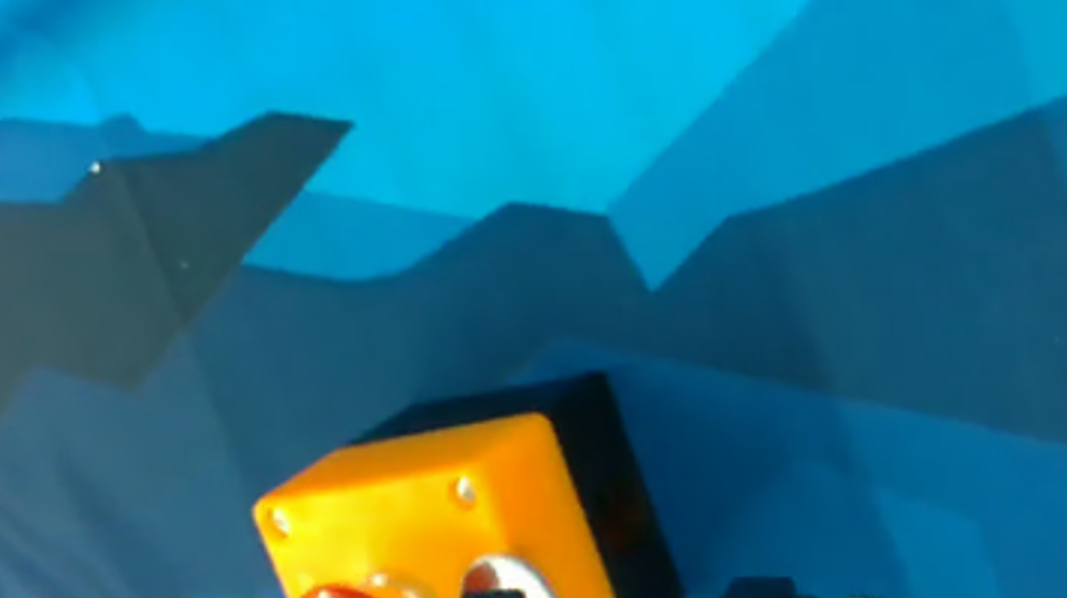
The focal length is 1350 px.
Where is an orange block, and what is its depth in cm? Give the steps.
Location: (455, 536)
Endpoints: (275, 568), (647, 498)
Size in pixels = √((647 - 275)² + (568 - 498)²) = 379 px
Physical size ≈ 10.1 cm
Distance from the camera = focal length · physical size / size in pixels = 1350 · 10.1 / 379 = 36.0 cm
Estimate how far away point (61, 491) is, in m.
0.509
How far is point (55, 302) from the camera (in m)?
0.478
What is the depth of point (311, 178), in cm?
40.5
